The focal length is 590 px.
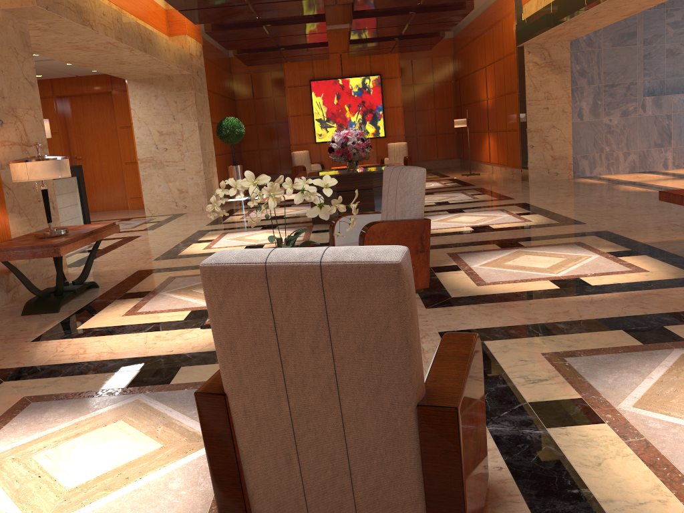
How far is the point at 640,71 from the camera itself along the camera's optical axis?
39.3 feet

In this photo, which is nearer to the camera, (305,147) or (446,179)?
(446,179)

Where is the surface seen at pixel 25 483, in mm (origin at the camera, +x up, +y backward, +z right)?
(-984, -2320, -1240)

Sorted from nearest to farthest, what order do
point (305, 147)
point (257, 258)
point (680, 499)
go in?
1. point (257, 258)
2. point (680, 499)
3. point (305, 147)

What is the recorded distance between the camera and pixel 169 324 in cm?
429

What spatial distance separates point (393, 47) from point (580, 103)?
4.77 metres

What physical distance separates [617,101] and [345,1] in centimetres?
609

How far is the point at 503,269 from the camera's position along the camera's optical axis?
16.7 ft

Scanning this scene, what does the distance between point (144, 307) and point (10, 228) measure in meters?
1.81

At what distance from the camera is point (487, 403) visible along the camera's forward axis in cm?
266

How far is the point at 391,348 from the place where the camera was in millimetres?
1415

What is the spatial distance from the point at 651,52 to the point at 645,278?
9.64 metres

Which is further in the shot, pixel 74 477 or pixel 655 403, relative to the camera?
pixel 655 403

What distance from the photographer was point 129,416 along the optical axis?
9.32 feet

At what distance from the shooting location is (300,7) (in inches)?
363

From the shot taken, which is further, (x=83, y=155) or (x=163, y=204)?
(x=83, y=155)

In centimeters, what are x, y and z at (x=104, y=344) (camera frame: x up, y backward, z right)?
(-75, -398, -160)

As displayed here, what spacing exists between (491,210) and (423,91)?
35.3 feet

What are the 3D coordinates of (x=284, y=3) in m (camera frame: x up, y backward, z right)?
(3.44, -8.87, -0.86)

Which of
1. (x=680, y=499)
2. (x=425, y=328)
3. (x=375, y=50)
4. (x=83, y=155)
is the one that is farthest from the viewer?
(x=375, y=50)

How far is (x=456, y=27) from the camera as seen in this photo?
17.6 meters

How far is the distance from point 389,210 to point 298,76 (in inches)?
489

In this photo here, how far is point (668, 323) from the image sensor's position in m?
3.45
